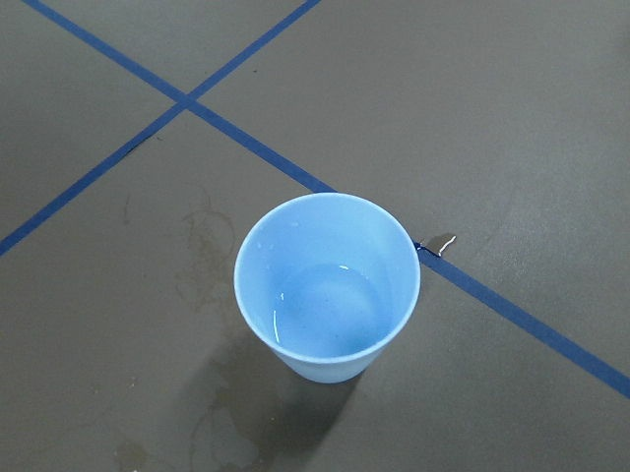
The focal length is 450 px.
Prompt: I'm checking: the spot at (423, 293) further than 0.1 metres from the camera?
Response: yes

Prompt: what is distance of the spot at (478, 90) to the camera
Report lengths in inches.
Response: 13.6 inches

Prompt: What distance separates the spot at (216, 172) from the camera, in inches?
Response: 12.6 inches

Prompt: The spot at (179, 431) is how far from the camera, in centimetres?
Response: 23.9 centimetres

